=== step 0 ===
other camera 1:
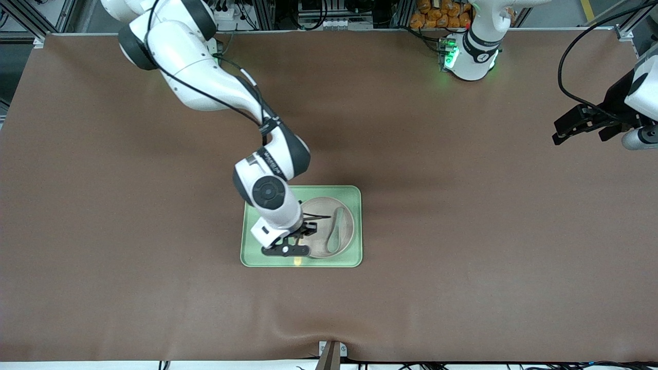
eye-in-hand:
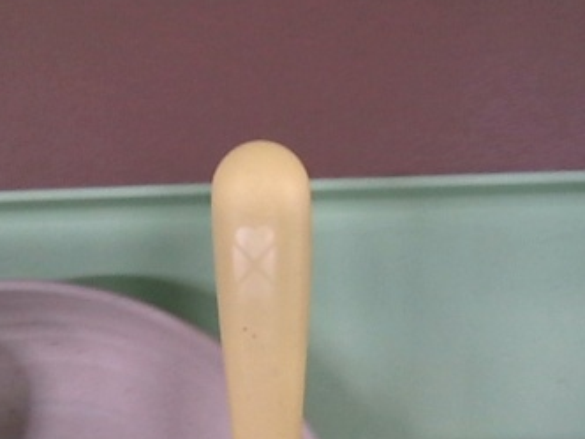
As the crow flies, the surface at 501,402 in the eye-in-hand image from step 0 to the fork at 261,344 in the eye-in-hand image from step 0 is four inches.
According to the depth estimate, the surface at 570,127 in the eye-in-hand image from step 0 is eight inches from the camera.
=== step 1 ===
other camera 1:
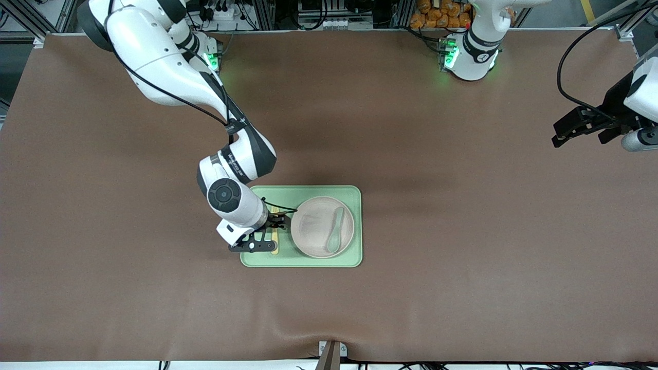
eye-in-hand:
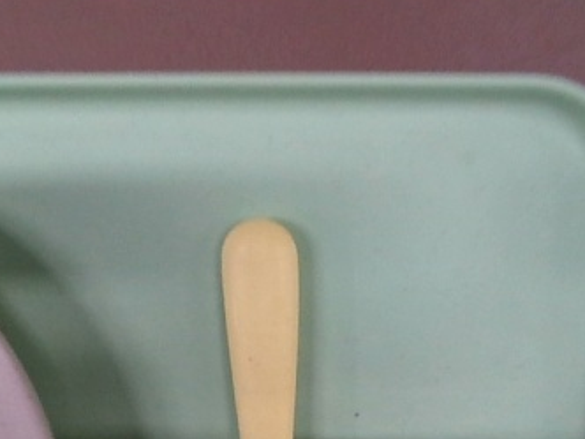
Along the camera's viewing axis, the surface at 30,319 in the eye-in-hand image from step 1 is eight inches out.
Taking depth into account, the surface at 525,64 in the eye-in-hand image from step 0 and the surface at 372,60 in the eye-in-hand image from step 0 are two inches apart.
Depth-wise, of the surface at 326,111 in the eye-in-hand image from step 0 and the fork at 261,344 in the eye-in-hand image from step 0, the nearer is the fork at 261,344 in the eye-in-hand image from step 0.
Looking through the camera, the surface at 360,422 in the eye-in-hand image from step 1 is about eight inches away.
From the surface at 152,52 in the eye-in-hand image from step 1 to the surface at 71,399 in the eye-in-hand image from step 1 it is four inches.
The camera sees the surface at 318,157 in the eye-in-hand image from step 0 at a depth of eight inches.
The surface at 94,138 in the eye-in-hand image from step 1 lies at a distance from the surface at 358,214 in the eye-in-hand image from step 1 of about three inches.
